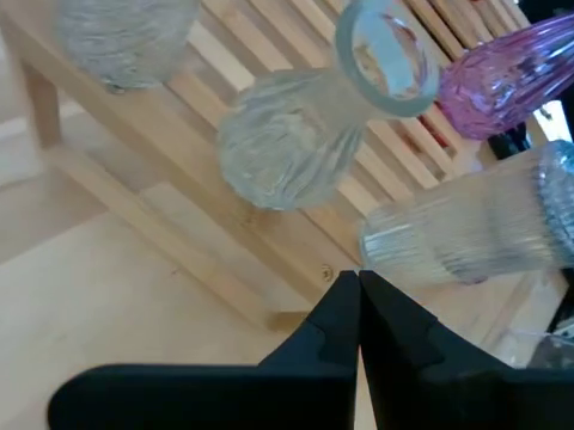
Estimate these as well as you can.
The distance between the lens and the surface at (287,172) is 161 mm.
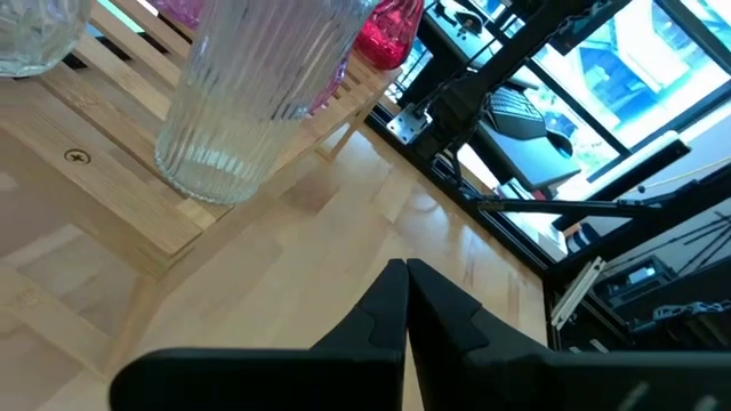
The distance between the lens and the surface at (695,265) is 2892 mm.
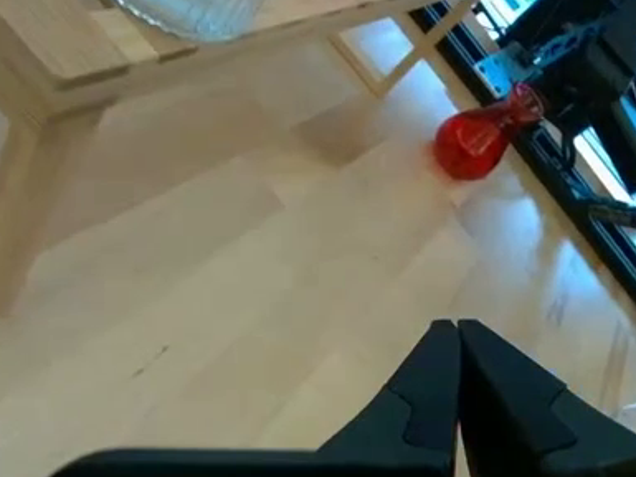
The distance between the lens and the surface at (326,431) is 316 mm.
